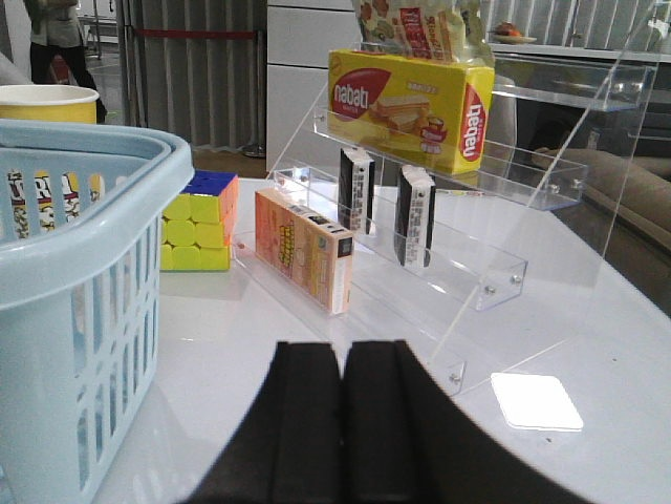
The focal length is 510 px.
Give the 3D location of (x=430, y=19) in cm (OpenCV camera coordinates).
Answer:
(9.2, -20.5, 48.5)

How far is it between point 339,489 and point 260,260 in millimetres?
529

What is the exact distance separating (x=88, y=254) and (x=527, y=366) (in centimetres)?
37.6

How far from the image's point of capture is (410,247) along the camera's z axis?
0.433 meters

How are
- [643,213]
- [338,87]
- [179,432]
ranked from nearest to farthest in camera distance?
1. [179,432]
2. [338,87]
3. [643,213]

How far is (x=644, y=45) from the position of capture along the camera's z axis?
38.0cm

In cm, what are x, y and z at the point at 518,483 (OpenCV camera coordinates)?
(2.5, 3.2, 6.9)

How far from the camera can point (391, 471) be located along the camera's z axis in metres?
0.076

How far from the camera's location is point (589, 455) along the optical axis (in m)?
0.359

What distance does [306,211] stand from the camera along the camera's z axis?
515 millimetres

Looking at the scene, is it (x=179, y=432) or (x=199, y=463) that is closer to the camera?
(x=199, y=463)

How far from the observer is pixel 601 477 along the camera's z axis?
0.341m

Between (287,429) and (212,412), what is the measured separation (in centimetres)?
31.8

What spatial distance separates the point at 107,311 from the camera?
0.865 feet

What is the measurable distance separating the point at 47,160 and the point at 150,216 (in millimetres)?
155

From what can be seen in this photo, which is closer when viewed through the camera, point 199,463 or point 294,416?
point 294,416

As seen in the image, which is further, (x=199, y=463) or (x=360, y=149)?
(x=360, y=149)

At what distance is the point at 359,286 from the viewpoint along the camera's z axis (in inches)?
22.21

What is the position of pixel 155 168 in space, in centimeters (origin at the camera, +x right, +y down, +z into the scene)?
(-9.8, -4.0, 28.8)

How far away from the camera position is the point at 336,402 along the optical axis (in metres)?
0.091

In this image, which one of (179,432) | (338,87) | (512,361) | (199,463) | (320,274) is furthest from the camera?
(338,87)

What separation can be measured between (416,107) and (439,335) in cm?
21.3

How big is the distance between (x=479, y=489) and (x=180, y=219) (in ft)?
1.686
